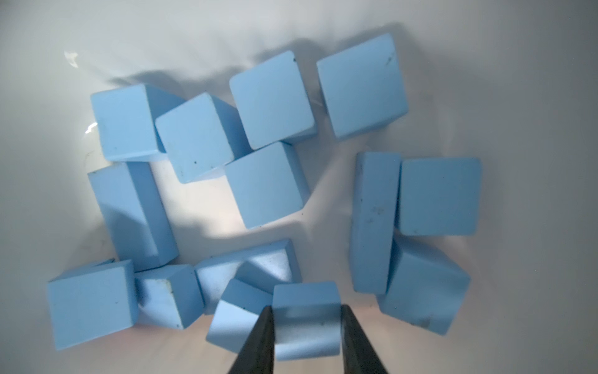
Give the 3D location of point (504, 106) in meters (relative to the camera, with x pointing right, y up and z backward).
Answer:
(0.098, 0.040, -0.102)

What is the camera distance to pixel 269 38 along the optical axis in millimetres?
103

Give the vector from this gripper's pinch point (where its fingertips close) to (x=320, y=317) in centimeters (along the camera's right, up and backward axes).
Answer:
(0.7, 0.3, 0.8)

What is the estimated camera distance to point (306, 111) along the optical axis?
0.089m

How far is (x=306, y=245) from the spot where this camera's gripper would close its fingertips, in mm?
39

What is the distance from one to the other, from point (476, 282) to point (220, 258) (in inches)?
5.97

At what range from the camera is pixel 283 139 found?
9.4 cm

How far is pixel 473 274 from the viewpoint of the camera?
0.120 metres

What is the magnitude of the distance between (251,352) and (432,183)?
0.293 feet

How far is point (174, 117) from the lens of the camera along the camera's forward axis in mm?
96

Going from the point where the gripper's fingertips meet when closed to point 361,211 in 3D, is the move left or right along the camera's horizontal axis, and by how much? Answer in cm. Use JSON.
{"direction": "right", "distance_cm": 2.6}

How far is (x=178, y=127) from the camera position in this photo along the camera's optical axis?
97 millimetres

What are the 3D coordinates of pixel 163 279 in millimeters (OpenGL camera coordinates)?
(-73, -42, -111)

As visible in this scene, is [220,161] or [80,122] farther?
[80,122]

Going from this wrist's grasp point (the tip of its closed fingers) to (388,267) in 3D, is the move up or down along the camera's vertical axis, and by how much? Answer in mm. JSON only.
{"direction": "up", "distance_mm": 20}

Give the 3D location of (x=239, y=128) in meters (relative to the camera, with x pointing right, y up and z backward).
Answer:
(-0.032, 0.031, -0.107)

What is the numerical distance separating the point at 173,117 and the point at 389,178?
0.328 ft

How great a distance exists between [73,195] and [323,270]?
0.574 ft

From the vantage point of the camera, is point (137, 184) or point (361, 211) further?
point (137, 184)

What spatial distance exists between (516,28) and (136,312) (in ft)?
0.753

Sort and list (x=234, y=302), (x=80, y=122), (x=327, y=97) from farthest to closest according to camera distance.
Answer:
(x=80, y=122) → (x=234, y=302) → (x=327, y=97)

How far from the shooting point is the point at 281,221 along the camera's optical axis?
0.419 feet

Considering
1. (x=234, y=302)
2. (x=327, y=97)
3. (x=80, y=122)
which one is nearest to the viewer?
(x=327, y=97)

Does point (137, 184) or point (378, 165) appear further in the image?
point (137, 184)

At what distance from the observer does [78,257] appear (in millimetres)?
149

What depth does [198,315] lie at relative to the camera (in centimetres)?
12.1

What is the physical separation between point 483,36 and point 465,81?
0.018 metres
